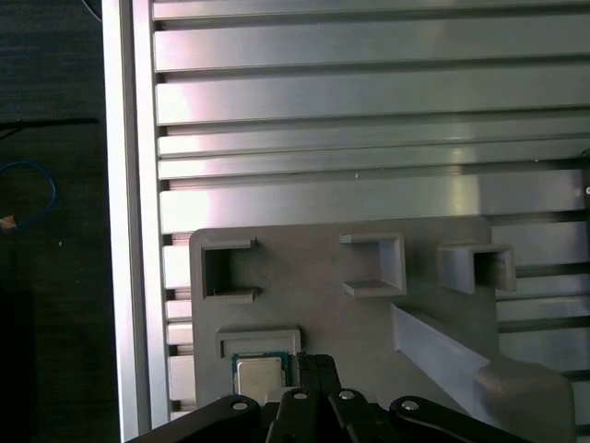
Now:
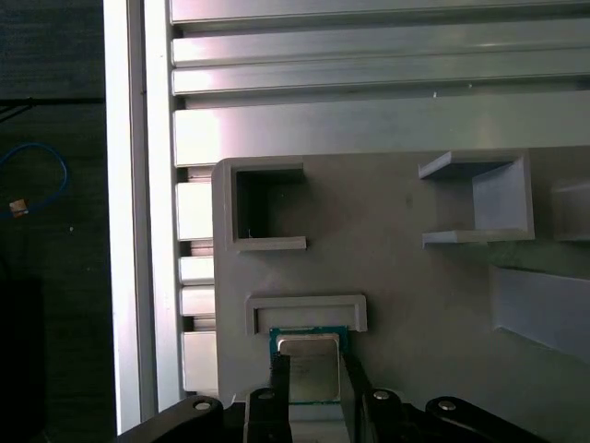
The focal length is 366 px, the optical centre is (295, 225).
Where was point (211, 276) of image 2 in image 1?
[190, 315]
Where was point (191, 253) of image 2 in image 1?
[175, 297]
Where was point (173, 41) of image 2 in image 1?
[159, 138]
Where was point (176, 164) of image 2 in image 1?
[162, 232]
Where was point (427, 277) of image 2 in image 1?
[347, 314]
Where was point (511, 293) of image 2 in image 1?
[402, 326]
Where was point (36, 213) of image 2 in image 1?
[25, 229]
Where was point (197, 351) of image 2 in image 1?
[180, 370]
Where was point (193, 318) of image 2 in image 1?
[176, 346]
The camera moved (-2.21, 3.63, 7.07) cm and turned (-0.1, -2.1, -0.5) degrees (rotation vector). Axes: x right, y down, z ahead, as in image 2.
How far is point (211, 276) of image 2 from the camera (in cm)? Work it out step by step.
Match in image 1: (190, 315)
Lens distortion: small
With the camera's turn undone = (190, 315) rotated by (0.1, 2.1, 0.5) degrees = (204, 313)
Disparity in y = 313 − 276 = 37 px
Pixels from centre = 313 − 225 = 88 px
Depth = (focal length × move down − pixels from centre × move ahead) / disparity = (366 × 3.63 − 88 × 7.07) / 37 = (1328.58 − 622.16) / 37 = 706.42 / 37 = 19.1 cm
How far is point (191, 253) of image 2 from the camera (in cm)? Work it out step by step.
Match in image 1: (175, 297)
Lens distortion: small
With the camera's turn undone = (175, 297) rotated by (0.1, 2.1, 0.5) degrees = (189, 295)
Disparity in y = 295 − 253 = 42 px
Pixels from centre = 295 − 225 = 70 px
Depth = (focal length × move down − pixels from centre × move ahead) / disparity = (366 × 3.63 − 70 × 7.07) / 42 = (1328.58 − 494.9) / 42 = 833.68 / 42 = 19.8 cm
